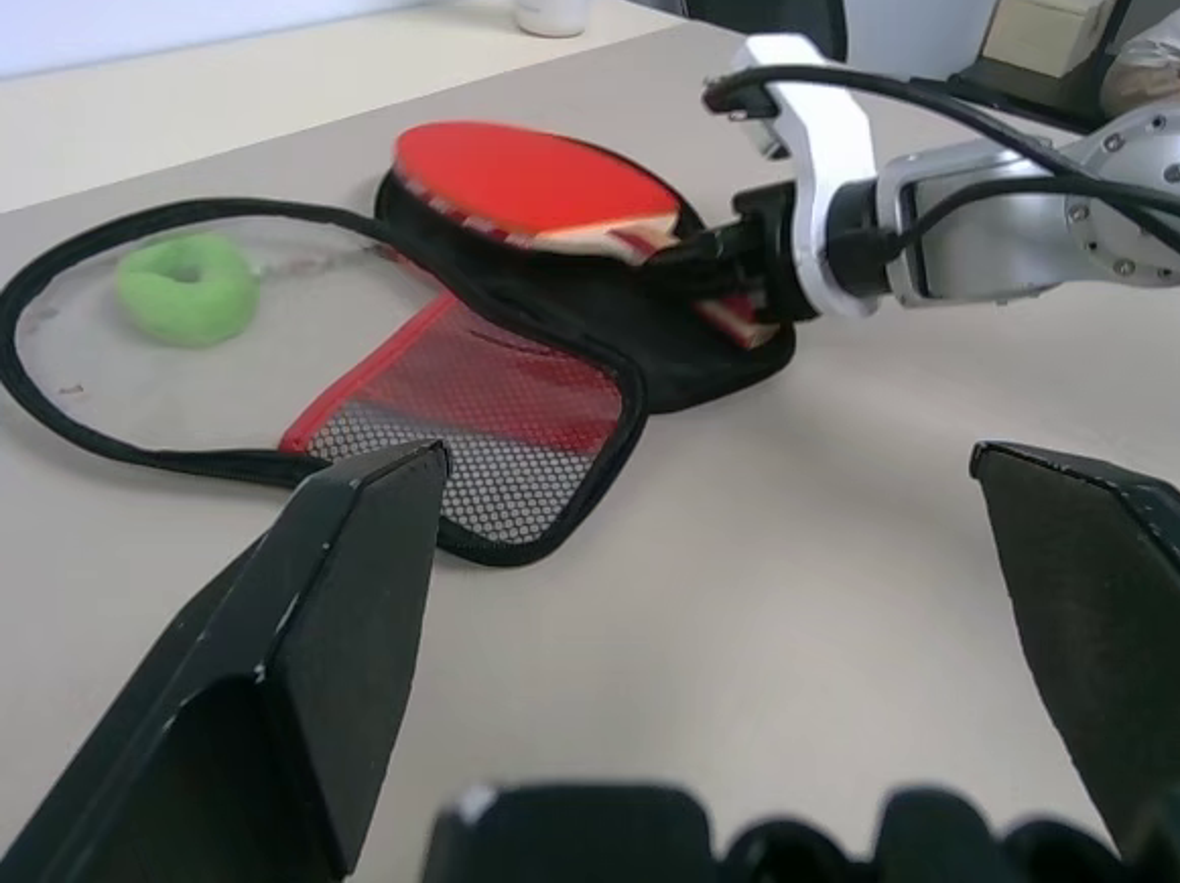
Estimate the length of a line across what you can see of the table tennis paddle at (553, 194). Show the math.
Physical size ≈ 16.0 cm
Edge pixels: (395, 163), (679, 220)
Apparent size = √((679 - 395)² + (220 - 163)²) = 290 px
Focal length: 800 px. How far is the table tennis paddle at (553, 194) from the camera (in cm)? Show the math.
Depth = focal length × physical size / apparent size = 800 × 16.0 / 290 = 44.1 cm
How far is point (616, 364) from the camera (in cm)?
34.6
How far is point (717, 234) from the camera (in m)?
0.357
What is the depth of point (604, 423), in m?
0.326
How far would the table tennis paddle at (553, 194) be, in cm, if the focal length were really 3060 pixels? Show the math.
Depth = focal length × physical size / apparent size = 3060 × 16.0 / 290 = 168.8 cm
